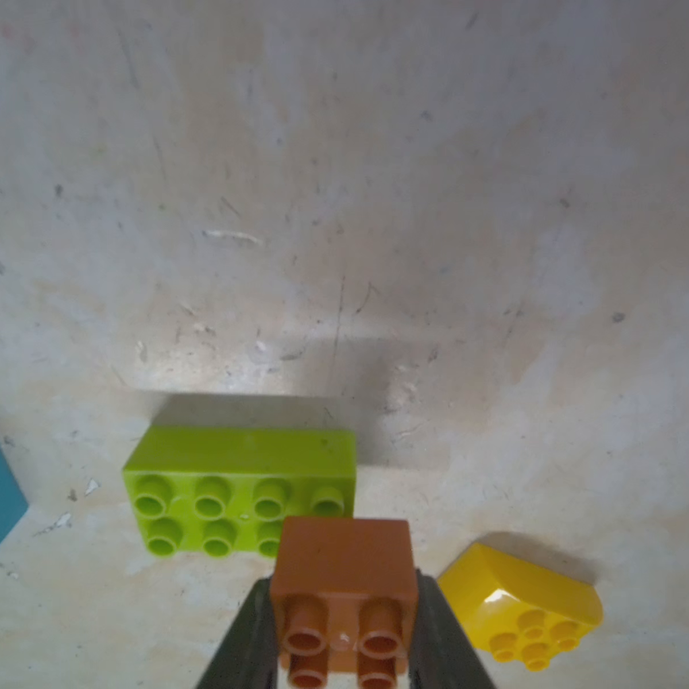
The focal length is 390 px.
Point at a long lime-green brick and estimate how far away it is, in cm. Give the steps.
Location: (192, 472)
Endpoints: (127, 490), (354, 495)
Size in the image = sqrt((354 - 127)^2 + (495 - 490)^2) = 227 px
True size ≈ 6.2 cm
Distance from the camera = focal length * true size / size in the image = 390 * 6.2 / 227 = 10.7 cm
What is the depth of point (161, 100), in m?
0.080
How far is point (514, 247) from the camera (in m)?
0.095
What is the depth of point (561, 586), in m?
0.152
